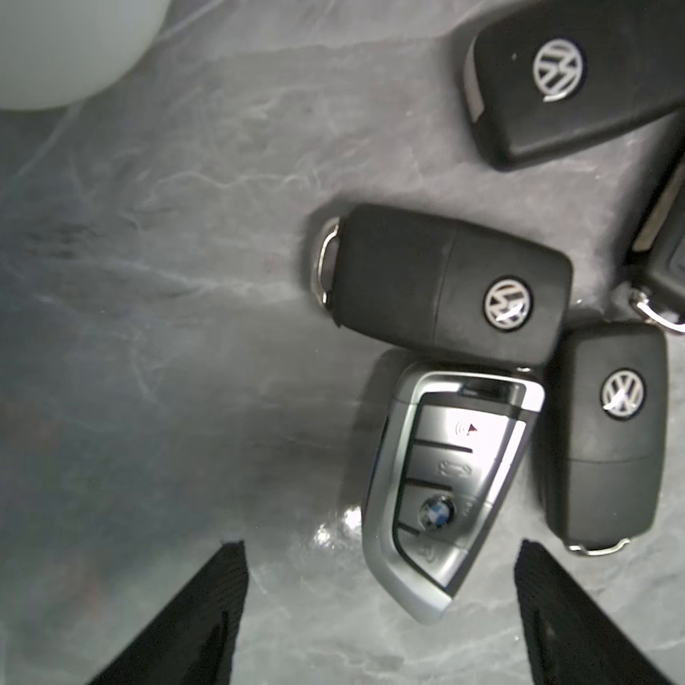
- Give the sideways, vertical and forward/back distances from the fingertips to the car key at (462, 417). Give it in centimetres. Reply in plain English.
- The move that takes the tool tip to the car key at (462, 417), in its own frame, is 2.0 cm to the right, 2.4 cm up and 2.2 cm forward.
